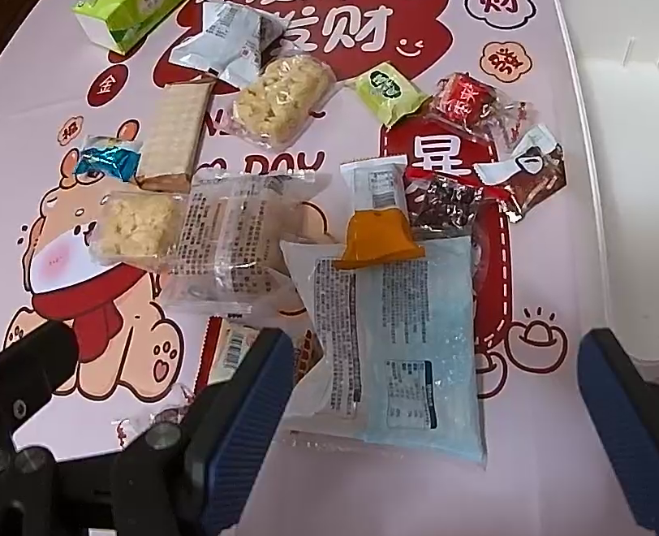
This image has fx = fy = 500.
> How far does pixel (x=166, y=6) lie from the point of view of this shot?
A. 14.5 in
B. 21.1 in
B
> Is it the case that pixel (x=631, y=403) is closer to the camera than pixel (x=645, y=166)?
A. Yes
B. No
A
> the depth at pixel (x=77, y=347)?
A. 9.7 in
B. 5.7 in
B
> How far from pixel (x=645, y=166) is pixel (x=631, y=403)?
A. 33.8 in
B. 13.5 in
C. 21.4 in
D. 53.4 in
B
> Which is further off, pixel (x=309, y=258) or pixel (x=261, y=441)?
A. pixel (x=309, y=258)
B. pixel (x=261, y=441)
A
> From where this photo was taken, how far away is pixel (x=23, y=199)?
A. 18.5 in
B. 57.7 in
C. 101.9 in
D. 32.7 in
A
